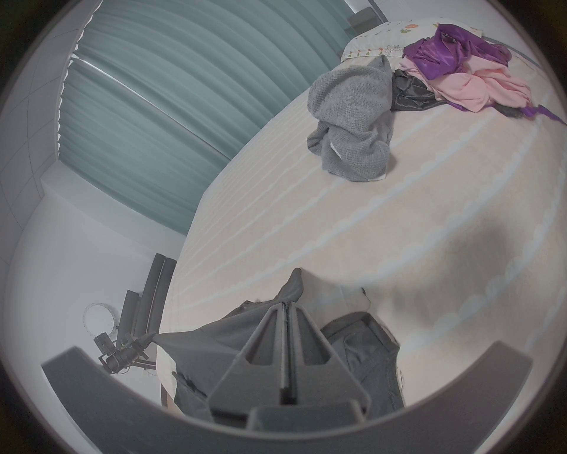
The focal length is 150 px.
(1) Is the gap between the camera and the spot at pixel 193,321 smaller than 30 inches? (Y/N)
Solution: Y
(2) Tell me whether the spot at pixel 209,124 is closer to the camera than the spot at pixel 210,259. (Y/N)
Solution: N
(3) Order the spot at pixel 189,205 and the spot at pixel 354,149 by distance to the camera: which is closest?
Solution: the spot at pixel 354,149
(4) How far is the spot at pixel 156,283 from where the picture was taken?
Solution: 63.5 inches
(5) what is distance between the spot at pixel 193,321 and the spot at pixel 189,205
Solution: 72.8 inches
